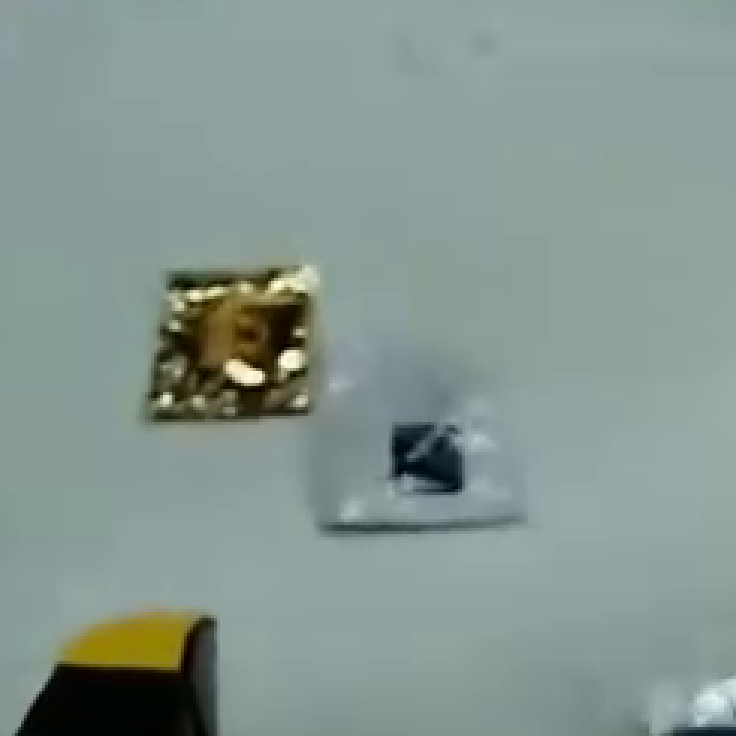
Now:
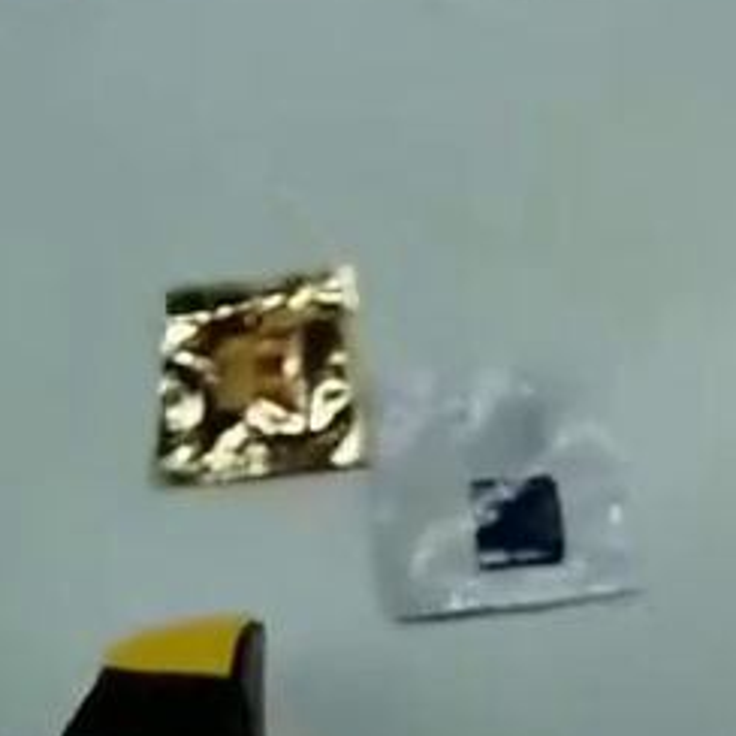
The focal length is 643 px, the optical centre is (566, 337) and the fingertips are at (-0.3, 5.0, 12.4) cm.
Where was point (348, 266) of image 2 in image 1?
[310, 266]
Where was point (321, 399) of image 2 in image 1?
[283, 362]
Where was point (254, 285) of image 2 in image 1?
[239, 272]
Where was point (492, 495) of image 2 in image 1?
[414, 440]
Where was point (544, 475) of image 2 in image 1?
[452, 424]
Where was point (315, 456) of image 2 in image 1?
[276, 403]
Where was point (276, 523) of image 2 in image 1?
[240, 455]
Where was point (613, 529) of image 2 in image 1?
[504, 468]
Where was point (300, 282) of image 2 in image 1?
[276, 273]
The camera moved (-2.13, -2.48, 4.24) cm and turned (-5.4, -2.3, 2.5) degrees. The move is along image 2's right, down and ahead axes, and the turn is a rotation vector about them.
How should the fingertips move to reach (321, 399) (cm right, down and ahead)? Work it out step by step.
Match in image 1: (283, 362)
Lens distortion: large, but it has little effect on this depth
Corrected for the turn = (283, 362) rotated by (5.4, 2.3, -2.5) degrees = (313, 313)
Parallax in y = 313 - 399 = -86 px
Pixels from centre = 313 - 337 = -24 px
Depth = (focal length * move down - pixels from centre * move ahead) / parallax = (643 * (-2.48) - (-24) * 4.24) / (-86) = (-1594.64 - (-101.76)) / (-86) = -1492.88 / (-86) = 17.4 cm
Right of the camera: about -7.0 cm
Down from the camera: about 1.8 cm
From the fingertips = (right, down, depth) - fingertips = (-7.0, 1.8, 17.4) - (-0.3, 5.0, 12.4) = (-6.7, -3.2, 5.0) cm
Between the fingers? no
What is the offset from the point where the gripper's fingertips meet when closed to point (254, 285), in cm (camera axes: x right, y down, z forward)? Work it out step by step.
Match in image 1: (239, 272)
Lens distortion: large, but it has little effect on this depth
Corrected for the turn = (239, 272) rotated by (5.4, 2.3, -2.5) degrees = (263, 226)
Parallax in y = 226 - 285 = -59 px
Pixels from centre = 226 - 337 = -111 px
Depth = (focal length * move down - pixels from centre * move ahead) / parallax = (643 * (-2.48) - (-111) * 4.24) / (-59) = (-1594.64 - (-470.64)) / (-59) = -1124 / (-59) = 19.1 cm
Right of the camera: about -10.2 cm
Down from the camera: about -1.7 cm
From the fingertips = (right, down, depth) - fingertips = (-10.2, -1.7, 19.1) - (-0.3, 5.0, 12.4) = (-9.9, -6.7, 6.7) cm
Between the fingers? no
